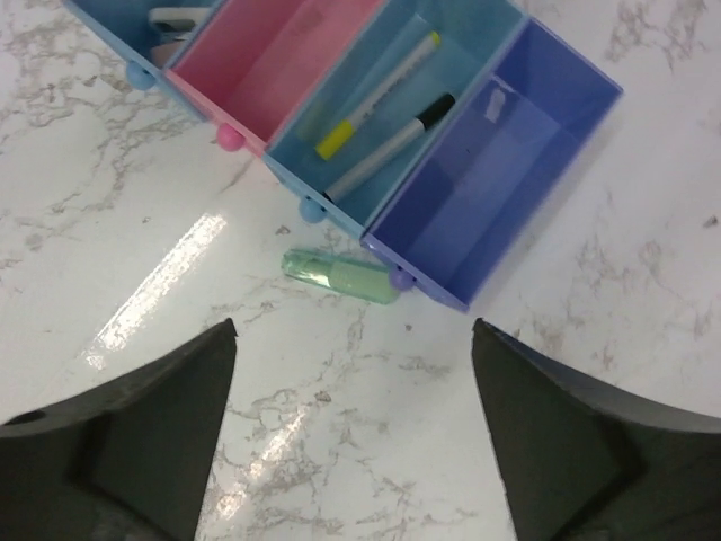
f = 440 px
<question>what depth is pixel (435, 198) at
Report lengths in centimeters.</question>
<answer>32.7</answer>
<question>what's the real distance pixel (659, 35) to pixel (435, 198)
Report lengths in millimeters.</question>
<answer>216</answer>
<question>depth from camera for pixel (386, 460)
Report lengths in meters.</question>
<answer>0.329</answer>
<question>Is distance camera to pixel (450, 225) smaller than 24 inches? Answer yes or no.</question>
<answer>yes</answer>
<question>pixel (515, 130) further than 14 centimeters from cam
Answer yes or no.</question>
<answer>yes</answer>
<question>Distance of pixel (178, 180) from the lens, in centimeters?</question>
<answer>32.9</answer>
